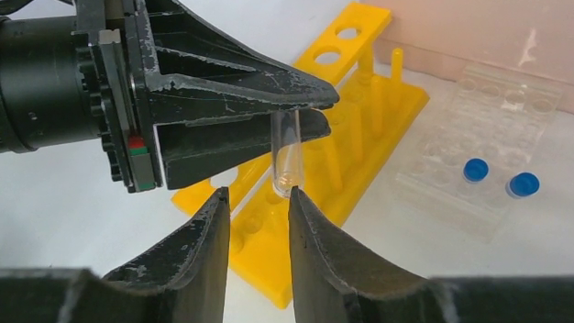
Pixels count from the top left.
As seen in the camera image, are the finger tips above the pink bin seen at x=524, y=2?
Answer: no
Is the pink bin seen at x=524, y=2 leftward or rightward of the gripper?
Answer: right
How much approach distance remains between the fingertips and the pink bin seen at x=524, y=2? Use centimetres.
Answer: 16.3cm
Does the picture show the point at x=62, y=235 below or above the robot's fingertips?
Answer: below
